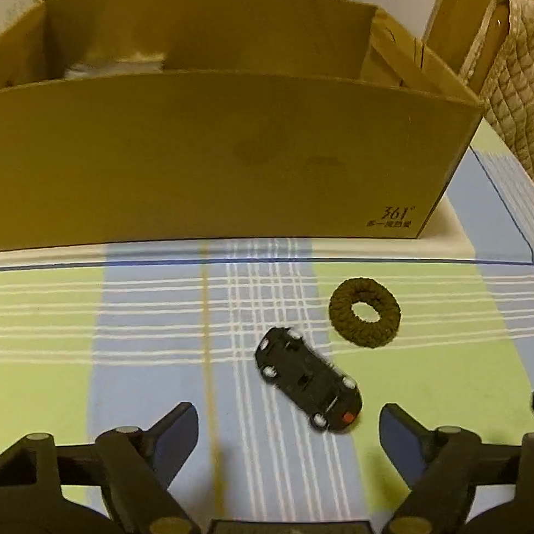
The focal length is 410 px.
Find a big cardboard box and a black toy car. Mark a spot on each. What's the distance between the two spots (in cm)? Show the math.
Big cardboard box: pixel (204, 155), depth ≈ 21.6 cm
Black toy car: pixel (308, 387), depth ≈ 21.5 cm
Gap in the image plane ≈ 14.1 cm
Depth gap = 21.6 - 21.5 = 0.1 cm
Distance = sqrt(gap in the image plane^2 + depth gap^2) = sqrt(14.1^2 + 0.1^2) = 14.1 cm
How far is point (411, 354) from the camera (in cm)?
25.9
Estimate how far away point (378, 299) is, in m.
0.270
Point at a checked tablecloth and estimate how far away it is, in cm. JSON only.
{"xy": [0, 347], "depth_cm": 20.9}
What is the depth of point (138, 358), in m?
0.226
